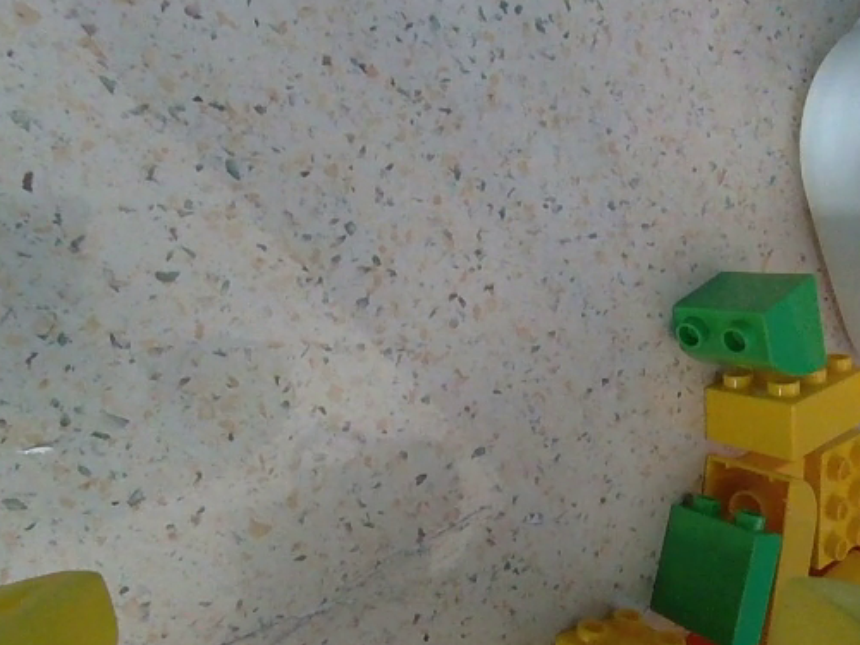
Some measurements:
Which side of the fingers is the small green lego at [747, 320] on, and how far over (meters)? A rough figure will do. Number only. Positive means right.
=> 0.09
Tell me the along-axis distance from the gripper's tips to the small green lego at [747, 320]. Give it in meters. A rough figure will do. Number only.
=> 0.11
